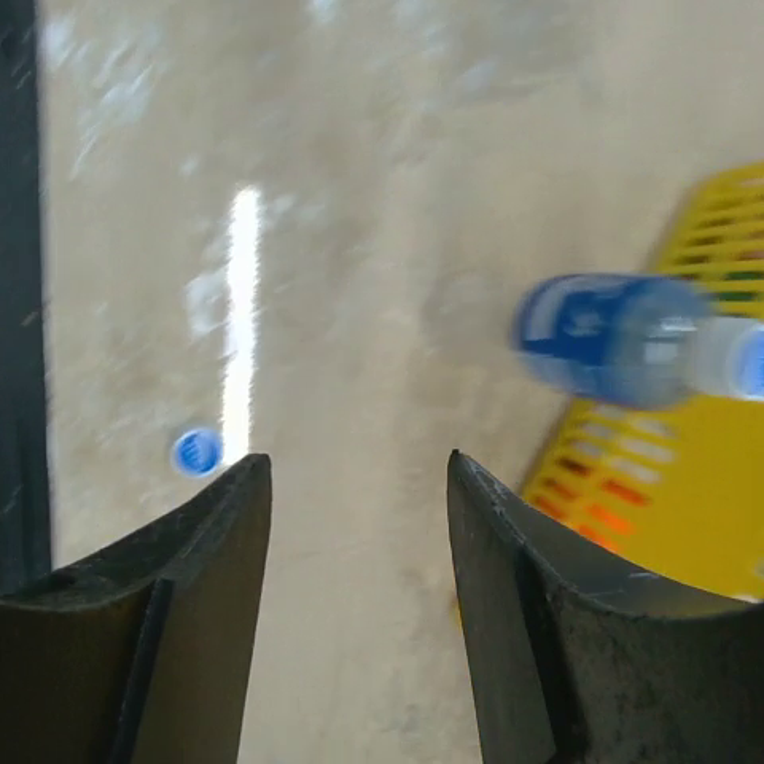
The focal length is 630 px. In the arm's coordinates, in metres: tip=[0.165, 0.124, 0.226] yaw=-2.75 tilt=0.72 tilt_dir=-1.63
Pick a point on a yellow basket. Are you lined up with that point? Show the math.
Yellow basket: at (729, 497)
Going straight down, the gripper lands at: (218, 336)
Gap right in the picture ≈ 0.229 m
Gap up in the picture ≈ -0.074 m
Picture right, in the arm's axes = (cos(yaw), sin(yaw)) = (cos(-2.75), sin(-2.75)) = (-0.924, -0.382)
Picture up, in the arm's axes = (-sin(yaw), cos(yaw)) = (0.382, -0.924)
Move = gap right · picture right + gap up · picture up = 0.229 · (-0.924, -0.382) + (-0.074) · (0.382, -0.924) = (-0.240, -0.019) m
Target = tip + move = (0.165, 0.124) + (-0.240, -0.019) = (-0.075, 0.105) m
Distance to move = √((-0.240)² + (-0.019)²) = 0.241 m
Lined up (within 0.02 m)? 0.241 ≥ 0.02, so no
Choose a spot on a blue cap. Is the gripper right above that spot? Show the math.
Blue cap: at (196, 452)
Going straight down, the gripper lands at: (218, 336)
Gap right in the picture ≈ -0.016 m
Gap up in the picture ≈ -0.067 m
Picture right, in the arm's axes = (cos(yaw), sin(yaw)) = (cos(-2.75), sin(-2.75)) = (-0.924, -0.382)
Picture up, in the arm's axes = (-sin(yaw), cos(yaw)) = (0.382, -0.924)
Move = gap right · picture right + gap up · picture up = -0.016 · (-0.924, -0.382) + (-0.067) · (0.382, -0.924) = (-0.011, 0.068) m
Target = tip + move = (0.165, 0.124) + (-0.011, 0.068) = (0.154, 0.192) m
Distance to move = √((-0.011)² + 0.068²) = 0.069 m
Lined up (within 0.02 m)? 0.069 ≥ 0.02, so no
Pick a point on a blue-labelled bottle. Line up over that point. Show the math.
Blue-labelled bottle: at (613, 338)
Going straight down, the gripper lands at: (218, 336)
Gap right in the picture ≈ 0.143 m
Gap up in the picture ≈ 0.013 m
Picture right, in the arm's axes = (cos(yaw), sin(yaw)) = (cos(-2.75), sin(-2.75)) = (-0.924, -0.382)
Picture up, in the arm's axes = (-sin(yaw), cos(yaw)) = (0.382, -0.924)
Move = gap right · picture right + gap up · picture up = 0.143 · (-0.924, -0.382) + 0.013 · (0.382, -0.924) = (-0.127, -0.067) m
Target = tip + move = (0.165, 0.124) + (-0.127, -0.067) = (0.038, 0.057) m
Distance to move = √((-0.127)² + (-0.067)²) = 0.144 m
Lined up before the move (within 0.02 m)? 0.144 ≥ 0.02, so no
